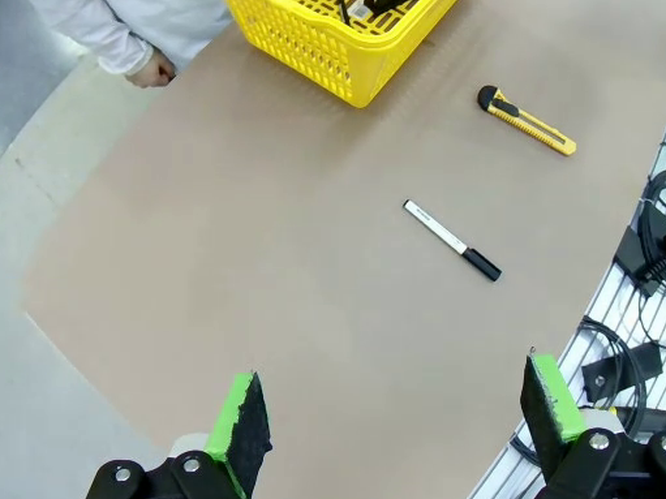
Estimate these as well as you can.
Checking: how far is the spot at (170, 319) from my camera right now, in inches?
Around 20.1 inches.
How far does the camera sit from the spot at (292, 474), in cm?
47.3 centimeters.
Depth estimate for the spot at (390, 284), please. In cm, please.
I'd estimate 51.7 centimeters.
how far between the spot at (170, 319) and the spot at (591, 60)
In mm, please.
roughly 670 millimeters
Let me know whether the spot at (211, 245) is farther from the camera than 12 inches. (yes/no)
Yes
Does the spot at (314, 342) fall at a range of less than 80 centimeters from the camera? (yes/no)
Yes
